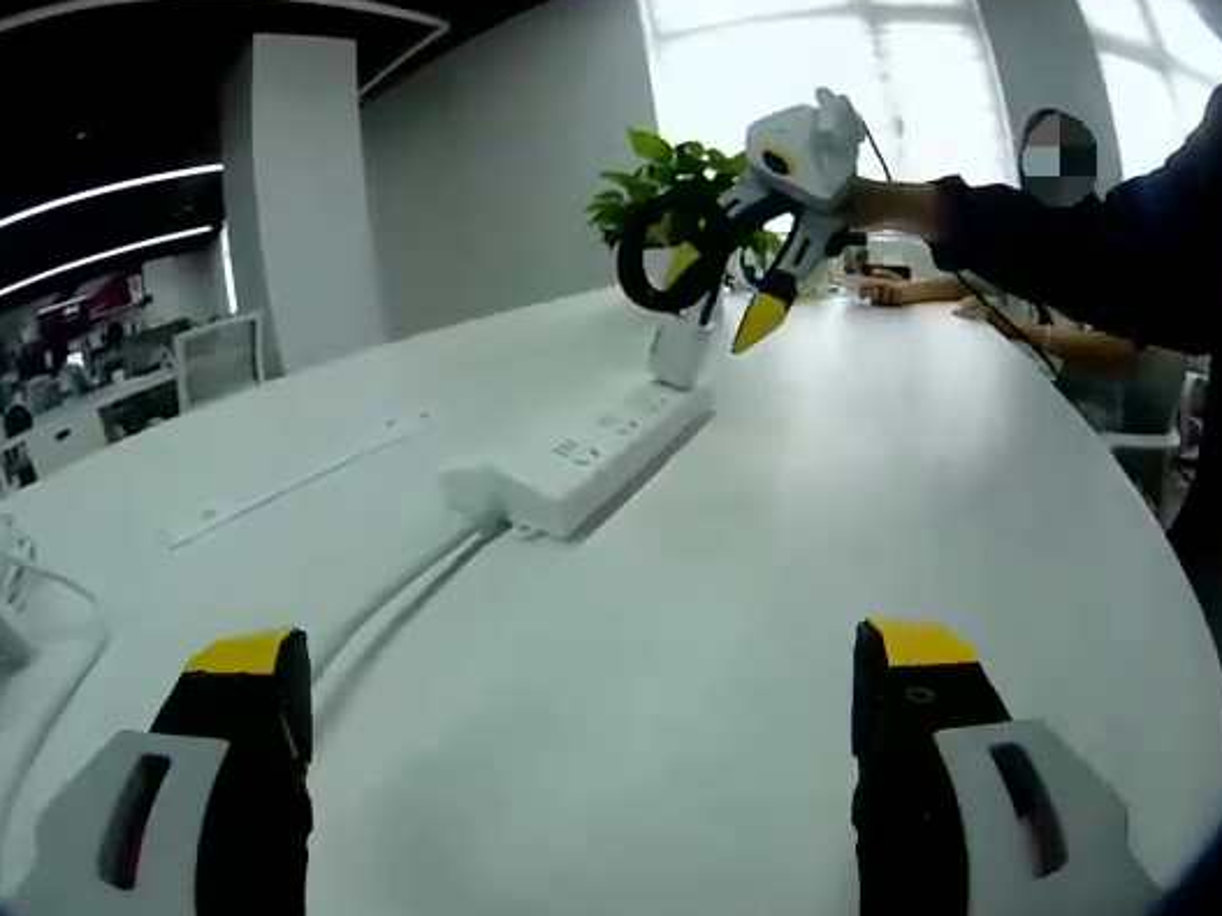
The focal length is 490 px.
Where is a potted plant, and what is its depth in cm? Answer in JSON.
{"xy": [685, 172], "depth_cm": 81.7}
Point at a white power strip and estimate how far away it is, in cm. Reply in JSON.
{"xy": [553, 483], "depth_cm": 24.0}
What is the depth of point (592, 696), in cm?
14.4
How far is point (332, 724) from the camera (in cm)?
13.1
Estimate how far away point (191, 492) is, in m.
0.34
